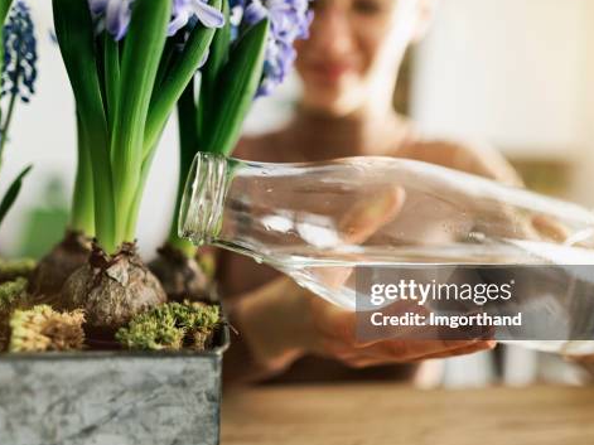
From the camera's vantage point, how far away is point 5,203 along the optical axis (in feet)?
1.49

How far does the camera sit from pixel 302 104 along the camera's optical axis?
1.13m

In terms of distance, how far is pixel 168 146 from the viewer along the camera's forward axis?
51.6 inches

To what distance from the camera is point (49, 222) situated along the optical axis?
1212mm

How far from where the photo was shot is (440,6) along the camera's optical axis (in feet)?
5.85

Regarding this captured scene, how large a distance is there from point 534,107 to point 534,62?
134 millimetres

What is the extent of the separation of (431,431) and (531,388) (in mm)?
167

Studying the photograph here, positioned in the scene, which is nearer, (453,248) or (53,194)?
(453,248)

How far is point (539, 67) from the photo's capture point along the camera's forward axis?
6.55ft

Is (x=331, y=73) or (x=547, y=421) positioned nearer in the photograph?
(x=547, y=421)

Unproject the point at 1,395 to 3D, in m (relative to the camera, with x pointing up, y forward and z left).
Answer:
(-0.08, 0.30, 0.14)

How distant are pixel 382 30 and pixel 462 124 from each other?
95cm

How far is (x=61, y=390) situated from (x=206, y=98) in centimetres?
21

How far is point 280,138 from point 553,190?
4.27 ft

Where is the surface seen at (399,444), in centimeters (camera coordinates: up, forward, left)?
(-17, 52, -8)

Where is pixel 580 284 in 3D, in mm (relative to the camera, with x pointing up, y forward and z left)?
(-42, 453, -193)

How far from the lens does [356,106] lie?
1090mm

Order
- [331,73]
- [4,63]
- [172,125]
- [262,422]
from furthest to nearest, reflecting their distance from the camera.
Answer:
[172,125], [331,73], [262,422], [4,63]

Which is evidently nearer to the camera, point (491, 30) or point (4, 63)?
point (4, 63)

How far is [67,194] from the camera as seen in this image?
1.24m

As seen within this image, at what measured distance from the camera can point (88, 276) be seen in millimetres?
360

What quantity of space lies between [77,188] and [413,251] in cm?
23

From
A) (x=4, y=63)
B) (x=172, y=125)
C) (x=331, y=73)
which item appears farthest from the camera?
(x=172, y=125)
